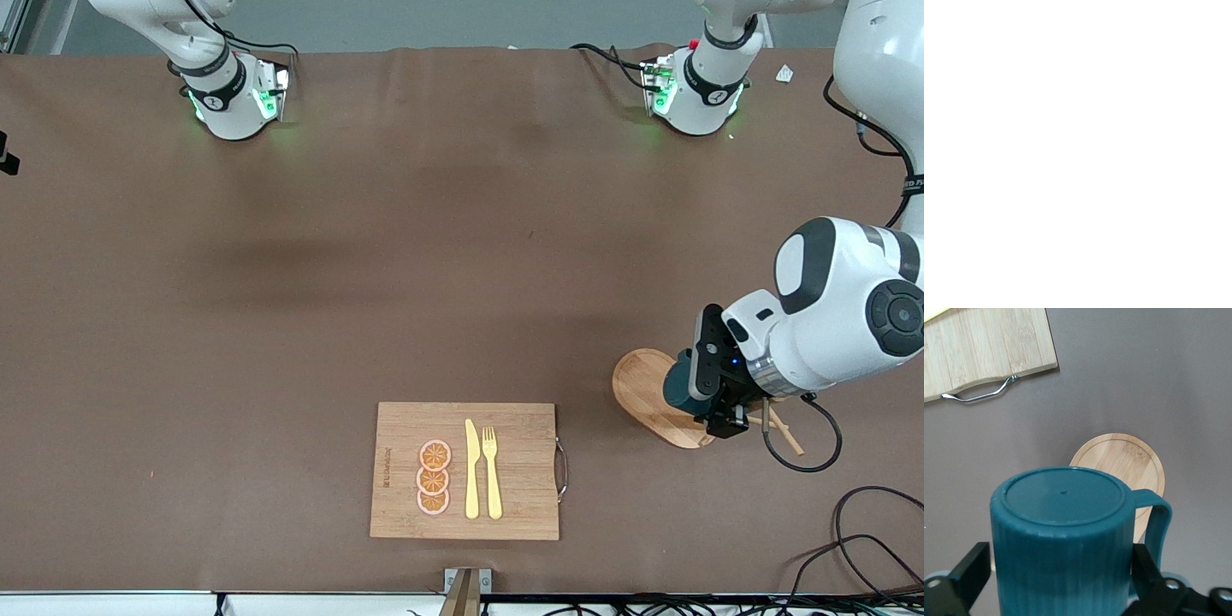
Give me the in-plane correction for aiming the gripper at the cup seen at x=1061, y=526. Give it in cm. 0.4 cm to the right and 4.1 cm up in the tool frame.
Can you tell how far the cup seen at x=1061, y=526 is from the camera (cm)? 10.6 cm from the camera.
